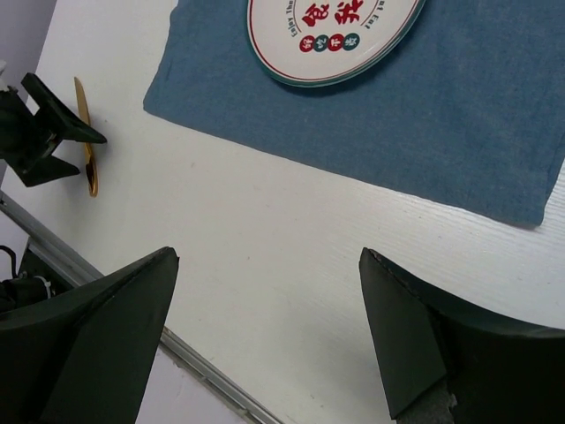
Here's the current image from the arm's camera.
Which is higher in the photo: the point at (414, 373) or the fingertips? The fingertips.
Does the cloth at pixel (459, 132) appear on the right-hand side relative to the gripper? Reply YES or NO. YES.
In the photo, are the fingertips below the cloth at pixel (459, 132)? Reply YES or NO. YES.
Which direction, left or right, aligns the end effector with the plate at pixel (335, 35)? Right.
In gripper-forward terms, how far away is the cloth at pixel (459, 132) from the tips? 16.4 cm.
